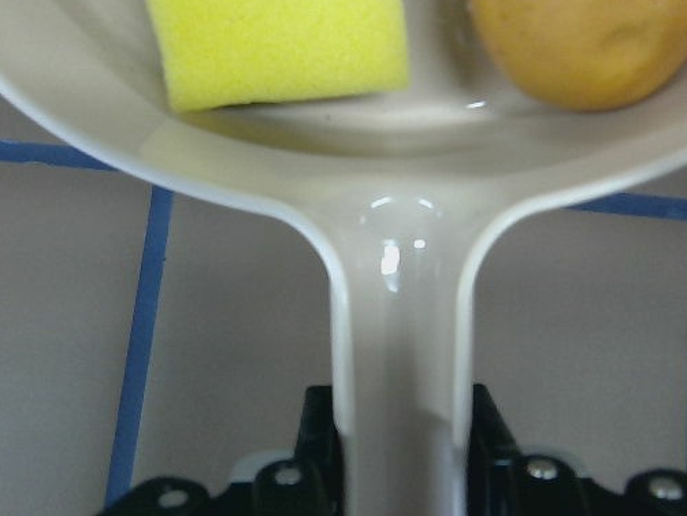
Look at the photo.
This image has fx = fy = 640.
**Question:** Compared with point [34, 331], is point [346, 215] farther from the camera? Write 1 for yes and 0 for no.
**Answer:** 0

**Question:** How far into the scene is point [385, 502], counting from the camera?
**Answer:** around 0.140 m

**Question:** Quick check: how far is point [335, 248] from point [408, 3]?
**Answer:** around 0.084 m

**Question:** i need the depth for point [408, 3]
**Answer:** around 0.181 m

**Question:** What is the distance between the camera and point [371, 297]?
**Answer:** around 0.142 m

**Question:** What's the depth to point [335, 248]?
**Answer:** around 0.139 m

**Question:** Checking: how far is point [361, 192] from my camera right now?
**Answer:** around 0.147 m

